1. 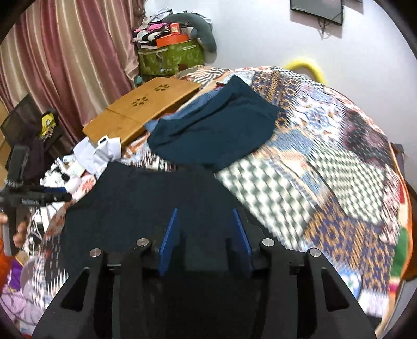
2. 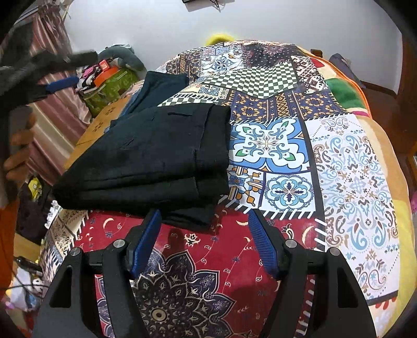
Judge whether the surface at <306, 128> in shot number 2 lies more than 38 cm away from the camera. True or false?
False
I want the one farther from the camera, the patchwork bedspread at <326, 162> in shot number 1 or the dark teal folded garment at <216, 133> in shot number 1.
The dark teal folded garment
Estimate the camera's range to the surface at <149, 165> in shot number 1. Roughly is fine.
36 cm
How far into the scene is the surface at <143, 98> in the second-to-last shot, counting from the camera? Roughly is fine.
63 cm
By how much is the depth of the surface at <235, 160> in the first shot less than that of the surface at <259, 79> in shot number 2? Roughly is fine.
12 cm
